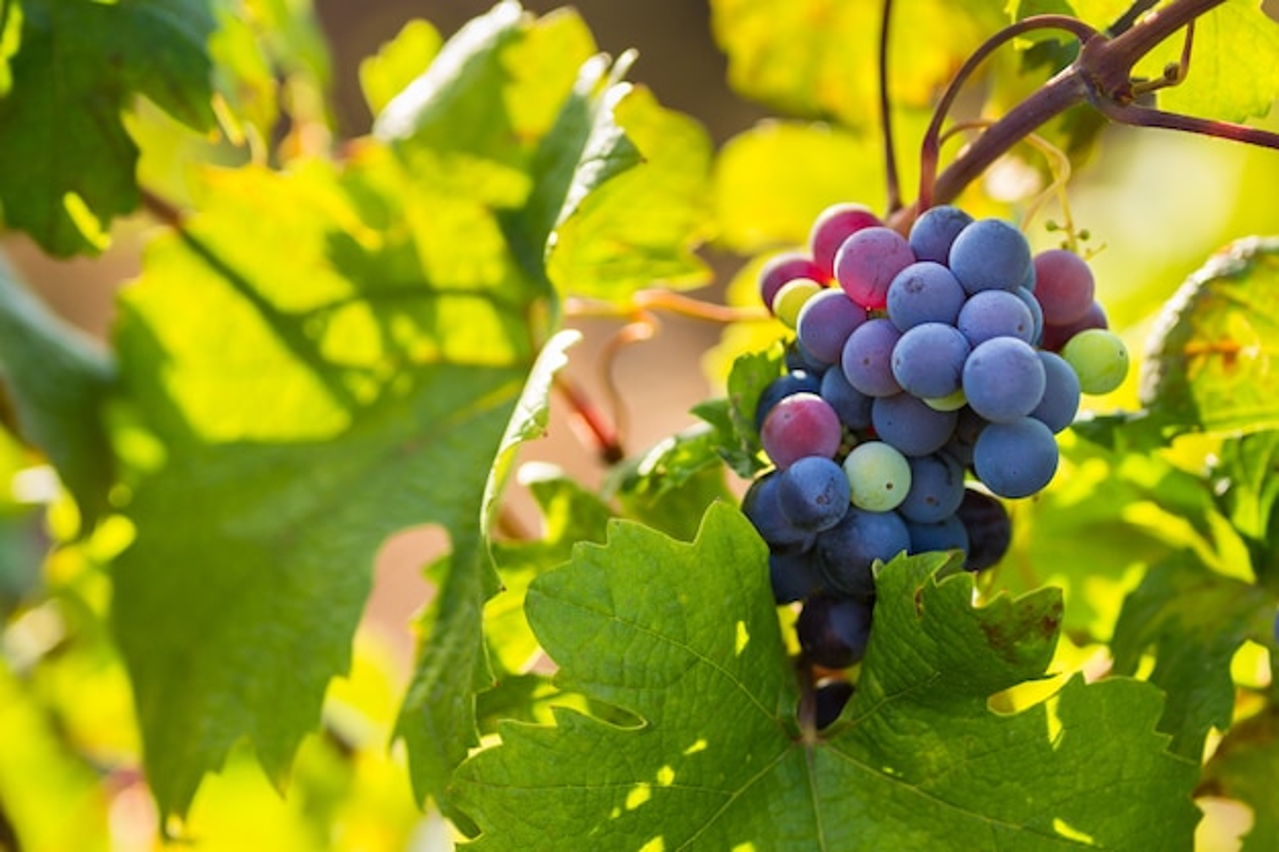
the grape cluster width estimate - 3 inches
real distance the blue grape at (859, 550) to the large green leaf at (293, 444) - 6 inches
